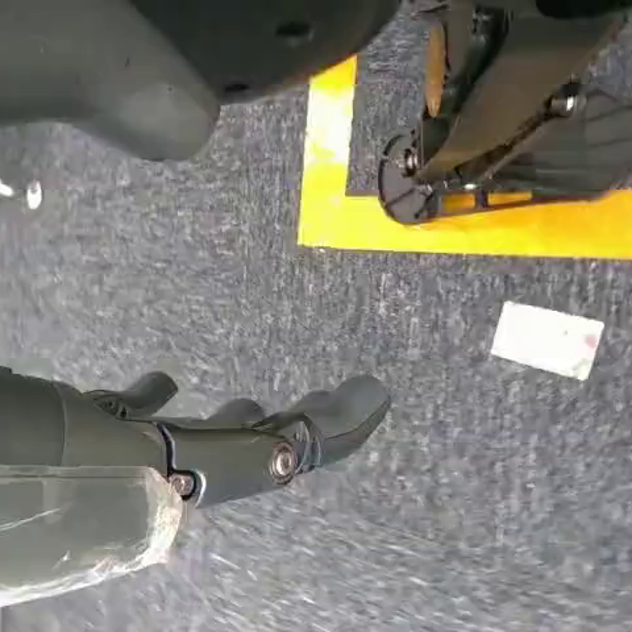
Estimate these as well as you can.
- the white card how wide
a: 5.5 centimeters
b: 11.1 centimeters
c: 7.8 centimeters
d: 15.9 centimeters
- a
